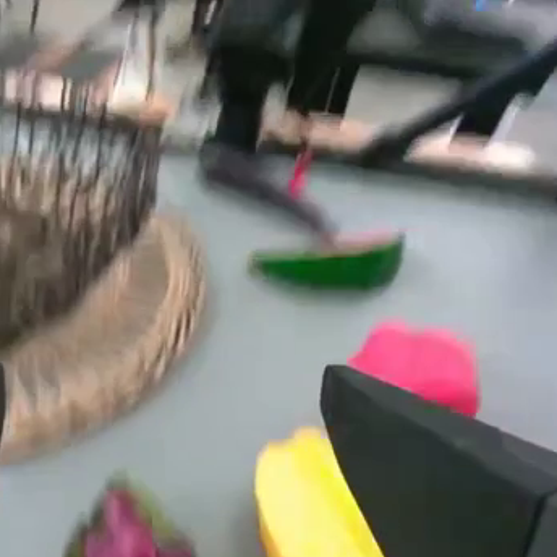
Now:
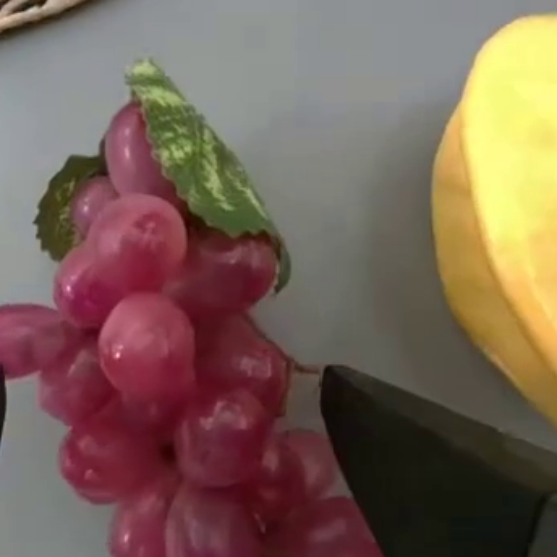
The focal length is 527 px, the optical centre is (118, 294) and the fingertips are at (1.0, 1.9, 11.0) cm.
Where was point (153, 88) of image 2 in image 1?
[128, 487]
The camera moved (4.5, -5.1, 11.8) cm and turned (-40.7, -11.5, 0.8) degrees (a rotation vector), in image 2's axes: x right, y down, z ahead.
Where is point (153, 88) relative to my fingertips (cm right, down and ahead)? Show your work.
In image 1: (128, 487)
Lens distortion: small
Corrected for the turn = (128, 487) rotated by (40.7, 11.5, -0.8) degrees = (241, 94)
Disparity in x = 241 - 153 = 88 px
Pixels from centre = 241 - 118 = 123 px
Depth = (focal length * move right - pixels from centre * move ahead) / disparity = (527 * 4.5 - 123 * 11.8) / 88 = (2371.5 - 1451.4) / 88 = 920.1 / 88 = 10.5 cm
Right of the camera = (x - centre x) * depth / focal length = (153 - 118) * 10.5 / 527 = 0.7 cm
Down from the camera = (y - centre y) * depth / focal length = (88 - 294) * 10.5 / 527 = -4.1 cm
Offset = (right, down, depth) - fingertips = (0.7, -4.1, 10.5) - (1.0, 1.9, 11.0) = (-0.3, -6.0, -0.5) cm
Would the fingertips close on that exact spot? no
